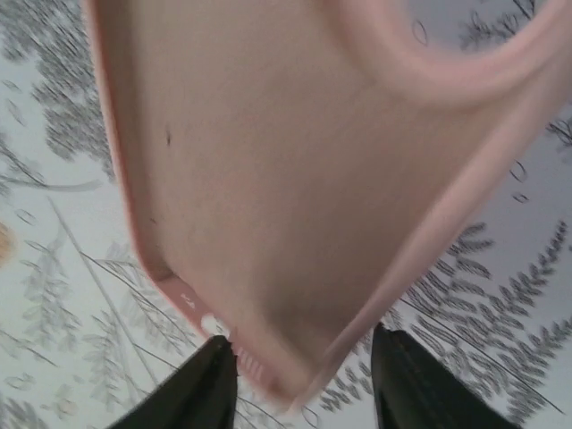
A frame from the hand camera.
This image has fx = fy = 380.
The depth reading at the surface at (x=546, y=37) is 0.11 m.
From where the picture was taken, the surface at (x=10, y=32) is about 0.14 m away.
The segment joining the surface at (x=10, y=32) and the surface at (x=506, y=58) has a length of 0.17 m.
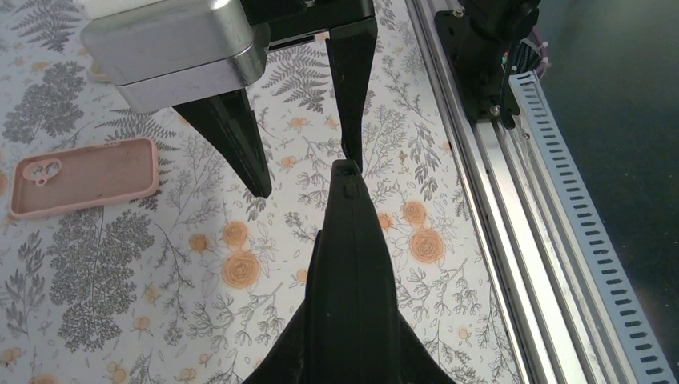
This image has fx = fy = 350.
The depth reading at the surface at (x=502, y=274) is 0.38 m.
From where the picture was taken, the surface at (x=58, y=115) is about 0.43 m away.
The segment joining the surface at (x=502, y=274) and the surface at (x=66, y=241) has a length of 0.47 m.
